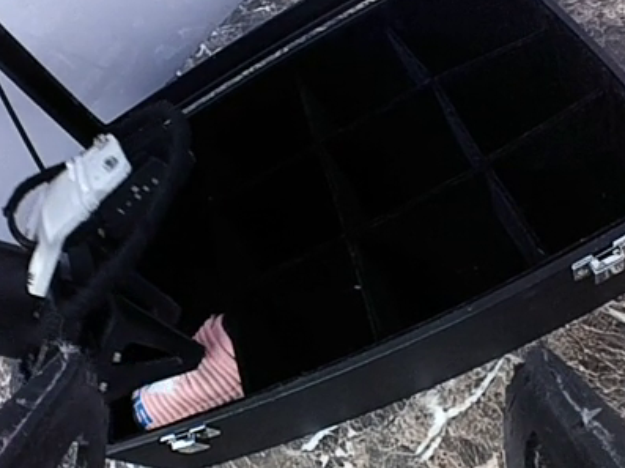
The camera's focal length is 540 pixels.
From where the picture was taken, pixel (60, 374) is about 7.4 cm away.
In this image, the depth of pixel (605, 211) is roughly 28.1 cm.
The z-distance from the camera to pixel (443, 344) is 24.5 cm.
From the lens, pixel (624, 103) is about 24.1 cm away.
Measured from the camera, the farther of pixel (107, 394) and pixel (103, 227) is pixel (107, 394).
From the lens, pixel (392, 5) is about 35.7 cm away.
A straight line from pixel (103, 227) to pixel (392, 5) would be 25.6 cm long.
